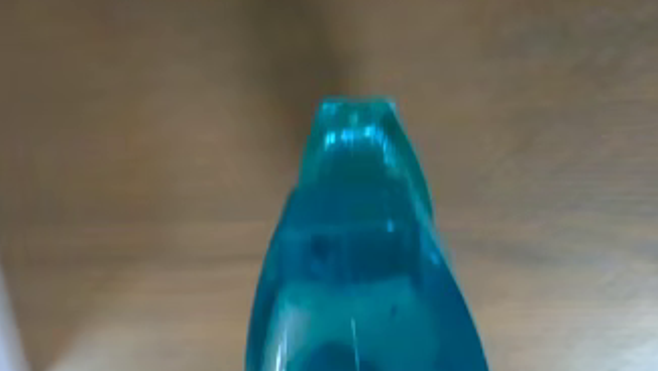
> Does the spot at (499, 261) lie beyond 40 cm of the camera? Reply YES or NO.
NO
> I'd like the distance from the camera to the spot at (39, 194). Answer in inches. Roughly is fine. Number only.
12
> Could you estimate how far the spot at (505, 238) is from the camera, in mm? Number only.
266
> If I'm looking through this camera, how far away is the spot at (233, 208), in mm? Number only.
284
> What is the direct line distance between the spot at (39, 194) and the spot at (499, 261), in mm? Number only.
205
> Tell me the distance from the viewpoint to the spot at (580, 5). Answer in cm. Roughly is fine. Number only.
25
